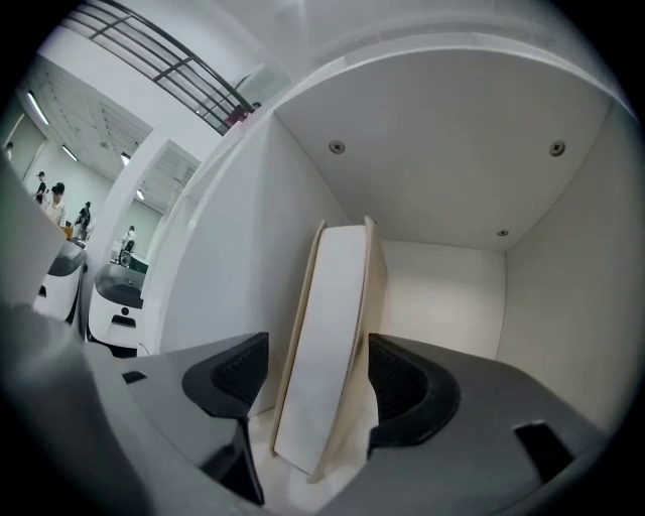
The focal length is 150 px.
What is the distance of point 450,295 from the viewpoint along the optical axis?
0.18 m

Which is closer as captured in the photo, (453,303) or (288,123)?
(288,123)

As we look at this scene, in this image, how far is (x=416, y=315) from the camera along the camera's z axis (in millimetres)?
199

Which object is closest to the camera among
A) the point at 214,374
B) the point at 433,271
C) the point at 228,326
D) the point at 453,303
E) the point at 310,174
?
the point at 214,374

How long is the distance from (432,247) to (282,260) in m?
0.23

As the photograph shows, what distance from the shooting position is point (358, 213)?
0.20 metres

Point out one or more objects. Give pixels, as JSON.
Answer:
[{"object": "book", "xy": [328, 333]}]

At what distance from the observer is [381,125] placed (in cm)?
8.6

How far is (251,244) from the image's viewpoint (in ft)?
0.36

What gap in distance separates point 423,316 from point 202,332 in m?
0.26

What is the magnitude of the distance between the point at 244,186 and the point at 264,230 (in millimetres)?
36

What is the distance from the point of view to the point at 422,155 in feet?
0.31

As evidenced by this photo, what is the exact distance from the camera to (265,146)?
4.11 inches

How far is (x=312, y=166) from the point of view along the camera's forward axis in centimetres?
14.6

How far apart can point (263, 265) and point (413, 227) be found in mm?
193

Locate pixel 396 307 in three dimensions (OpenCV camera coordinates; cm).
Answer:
(11.8, 7.9, 21.8)

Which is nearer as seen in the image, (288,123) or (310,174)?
(288,123)

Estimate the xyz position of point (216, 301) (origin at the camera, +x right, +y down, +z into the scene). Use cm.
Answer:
(-7.2, 3.0, 9.1)
